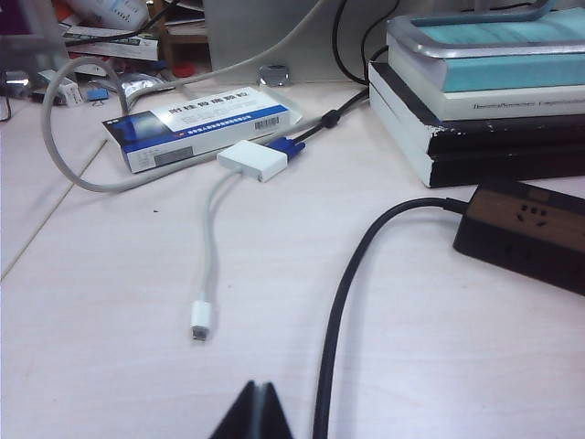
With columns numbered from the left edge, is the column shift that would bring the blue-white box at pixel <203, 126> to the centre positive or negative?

positive

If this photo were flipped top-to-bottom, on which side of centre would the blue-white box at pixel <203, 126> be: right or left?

left

